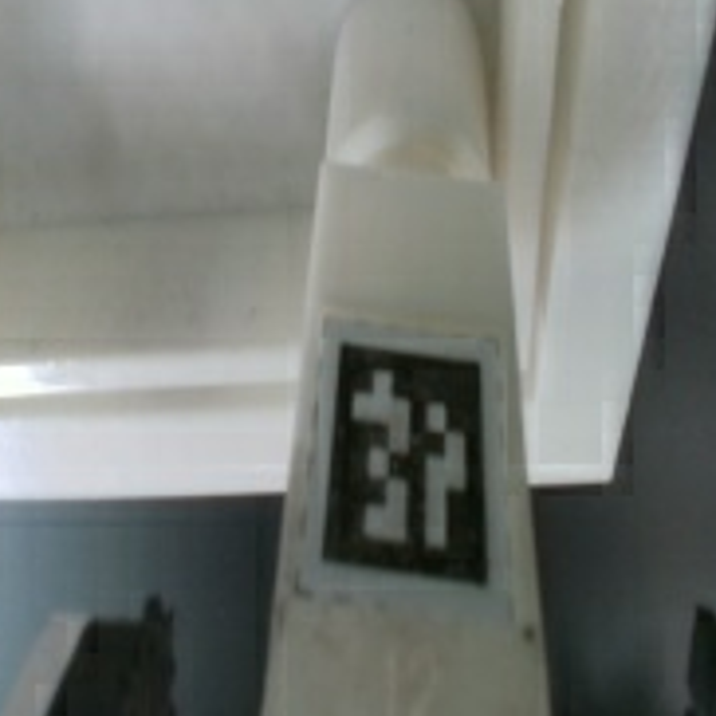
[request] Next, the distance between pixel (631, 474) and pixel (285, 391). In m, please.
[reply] about 0.123 m
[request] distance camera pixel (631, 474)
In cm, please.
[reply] about 20.2 cm
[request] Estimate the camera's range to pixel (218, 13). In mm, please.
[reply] about 129 mm
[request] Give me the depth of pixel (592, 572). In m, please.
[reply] about 0.231 m
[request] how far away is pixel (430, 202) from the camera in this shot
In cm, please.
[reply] about 9.9 cm
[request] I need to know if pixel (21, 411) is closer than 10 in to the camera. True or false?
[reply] true
